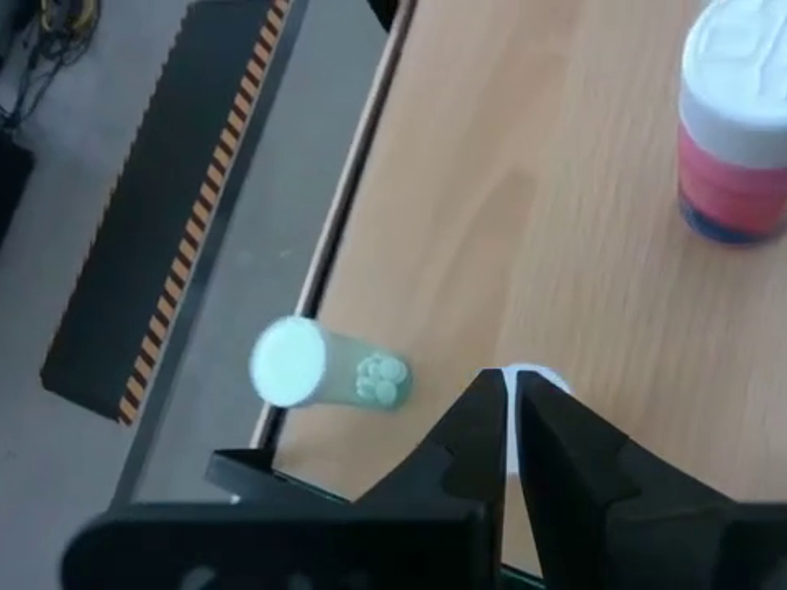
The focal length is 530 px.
Operator: Which of the shelf near 591,246 and the teal bottle near 327,369 is at the greater distance from the camera? Answer in a sentence.
Robot: When the shelf near 591,246 and the teal bottle near 327,369 are compared by camera distance, the farther is the shelf.
Operator: Would you mind estimating how wide the teal bottle near 327,369 is? Answer in a sentence.
Robot: A gripper closing on the teal bottle near 327,369 needs an opening of about 0.023 m.
